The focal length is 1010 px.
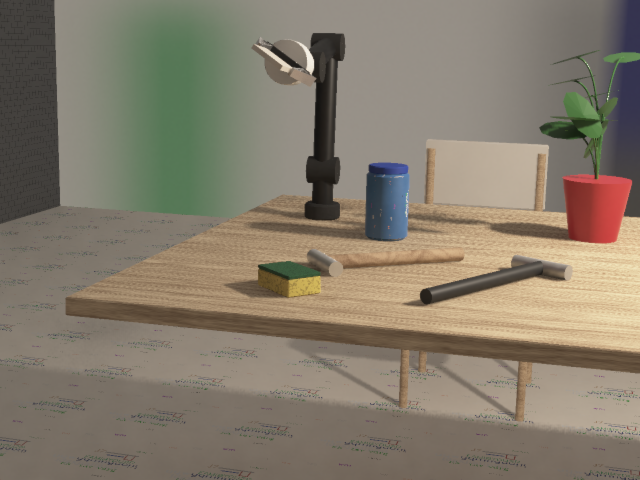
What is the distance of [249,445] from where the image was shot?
9.816 ft

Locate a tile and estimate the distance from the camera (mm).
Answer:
[272,58], 1761 mm

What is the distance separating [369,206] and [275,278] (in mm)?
486

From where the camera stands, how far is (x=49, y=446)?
116.24 inches

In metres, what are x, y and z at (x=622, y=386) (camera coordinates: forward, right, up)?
(3.581, 1.075, -0.521)

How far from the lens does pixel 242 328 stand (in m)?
1.487

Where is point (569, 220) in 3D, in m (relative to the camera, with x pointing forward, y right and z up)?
(2.096, 0.519, 0.041)

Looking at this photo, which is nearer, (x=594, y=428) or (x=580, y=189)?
(x=580, y=189)

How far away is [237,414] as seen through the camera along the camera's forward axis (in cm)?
323.5

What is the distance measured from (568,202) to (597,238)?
95mm

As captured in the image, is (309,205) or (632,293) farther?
(309,205)

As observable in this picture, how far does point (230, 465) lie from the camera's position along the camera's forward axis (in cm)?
285.0

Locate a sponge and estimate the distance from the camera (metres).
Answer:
(289, 279), 1.574 metres

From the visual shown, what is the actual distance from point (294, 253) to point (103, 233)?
438.5cm

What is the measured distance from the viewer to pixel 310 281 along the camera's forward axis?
5.236 feet

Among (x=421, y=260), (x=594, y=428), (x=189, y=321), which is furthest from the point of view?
(x=594, y=428)

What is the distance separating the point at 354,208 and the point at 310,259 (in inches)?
25.23

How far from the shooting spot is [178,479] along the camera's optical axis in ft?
9.031

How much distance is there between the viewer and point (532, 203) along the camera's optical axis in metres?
3.479
